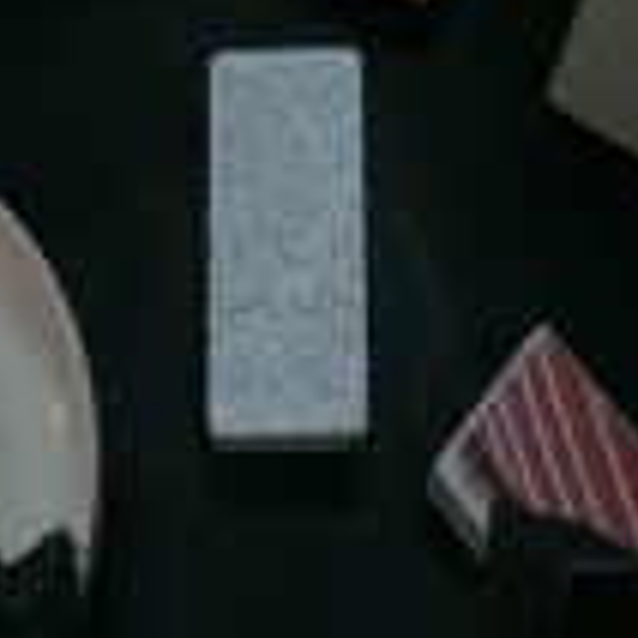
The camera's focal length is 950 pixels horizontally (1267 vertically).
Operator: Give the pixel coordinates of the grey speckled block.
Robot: <285, 243>
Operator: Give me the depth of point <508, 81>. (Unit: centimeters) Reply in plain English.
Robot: Somewhere near 22.8 centimeters.
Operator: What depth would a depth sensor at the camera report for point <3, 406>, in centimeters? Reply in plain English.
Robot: Approximately 19.7 centimeters.
